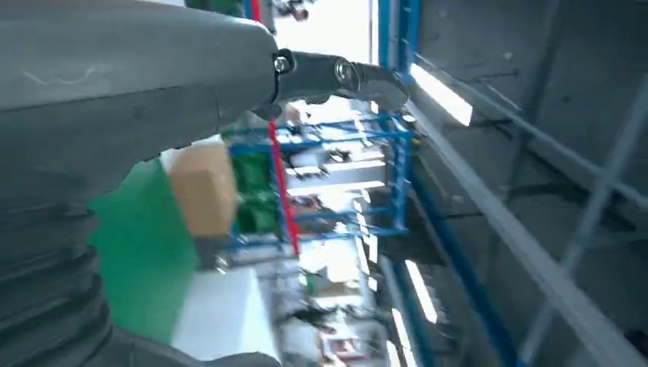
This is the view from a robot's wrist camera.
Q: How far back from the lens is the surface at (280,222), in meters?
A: Maybe 3.115 meters.
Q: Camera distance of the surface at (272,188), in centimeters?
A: The depth is 293.2 centimeters.
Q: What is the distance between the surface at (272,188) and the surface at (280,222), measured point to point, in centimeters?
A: roughly 37.5 centimeters
